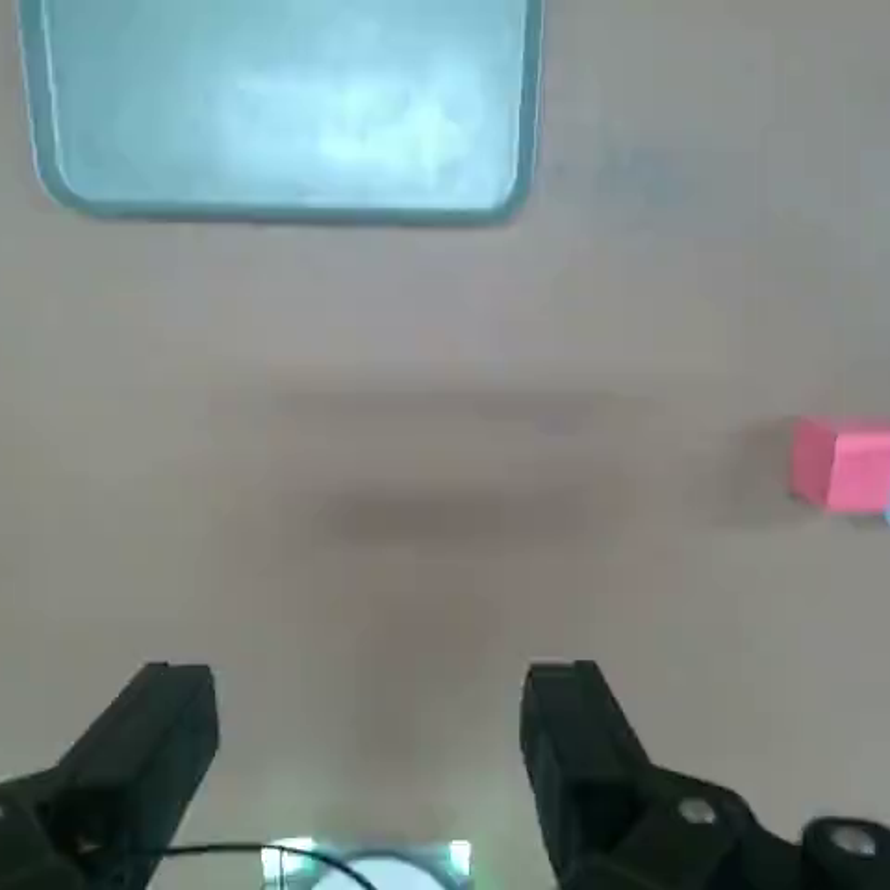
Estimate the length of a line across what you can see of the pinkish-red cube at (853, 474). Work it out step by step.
Actual size ≈ 7.0 cm
Endpoints: (852, 512), (855, 420)
Apparent size = √((855 − 852)² + (512 − 420)²) = 92 px
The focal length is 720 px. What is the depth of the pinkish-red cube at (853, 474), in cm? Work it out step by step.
Depth = focal length × actual size ÷ apparent size = 720 × 7.0 ÷ 92 = 54.8 cm
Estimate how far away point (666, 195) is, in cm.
51.7
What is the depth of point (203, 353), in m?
0.55
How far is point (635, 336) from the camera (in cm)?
54.4
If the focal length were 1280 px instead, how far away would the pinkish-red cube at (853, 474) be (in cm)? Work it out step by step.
Depth = focal length × actual size ÷ apparent size = 1280 × 7.0 ÷ 92 = 97.4 cm
